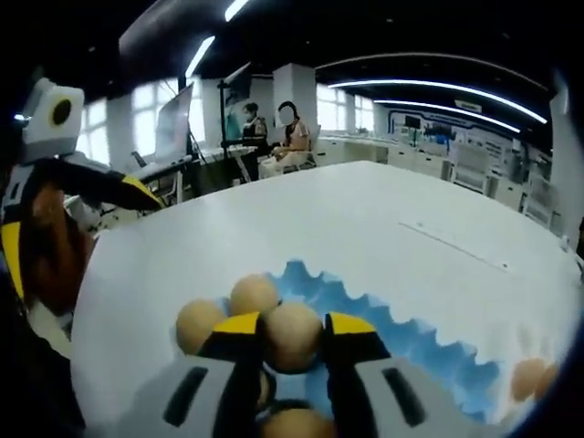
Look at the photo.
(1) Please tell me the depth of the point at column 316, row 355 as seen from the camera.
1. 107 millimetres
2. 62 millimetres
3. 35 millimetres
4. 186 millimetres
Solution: 1
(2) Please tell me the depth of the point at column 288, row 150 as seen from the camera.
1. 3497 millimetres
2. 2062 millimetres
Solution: 2
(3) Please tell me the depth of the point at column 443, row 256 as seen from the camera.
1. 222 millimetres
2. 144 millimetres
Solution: 1
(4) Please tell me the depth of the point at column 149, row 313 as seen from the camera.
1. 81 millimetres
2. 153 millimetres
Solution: 2
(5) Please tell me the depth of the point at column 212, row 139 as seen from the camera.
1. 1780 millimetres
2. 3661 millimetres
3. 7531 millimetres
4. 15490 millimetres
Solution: 2
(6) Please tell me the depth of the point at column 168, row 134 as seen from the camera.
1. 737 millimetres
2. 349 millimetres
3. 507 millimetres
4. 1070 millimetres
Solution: 3
